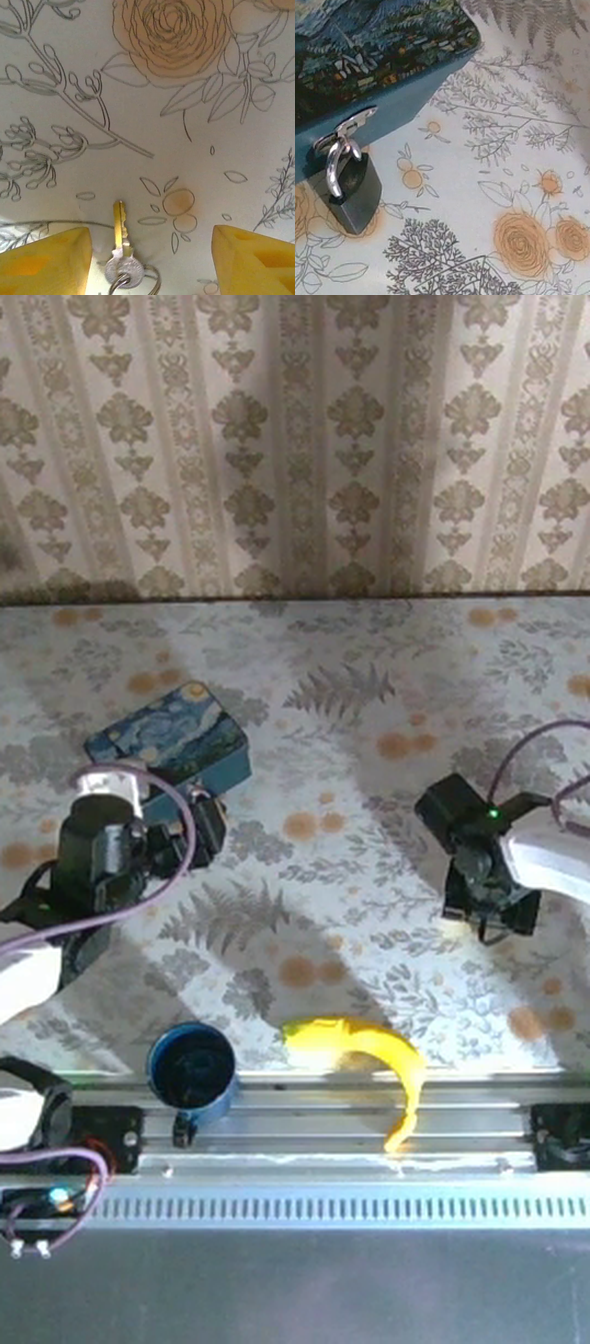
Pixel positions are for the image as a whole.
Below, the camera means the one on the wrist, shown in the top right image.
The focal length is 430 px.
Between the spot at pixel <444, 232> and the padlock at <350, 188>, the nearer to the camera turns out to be the padlock at <350, 188>.
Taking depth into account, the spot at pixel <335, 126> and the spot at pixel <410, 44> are 0.054 m apart.
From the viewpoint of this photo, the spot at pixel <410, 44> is 0.191 m away.
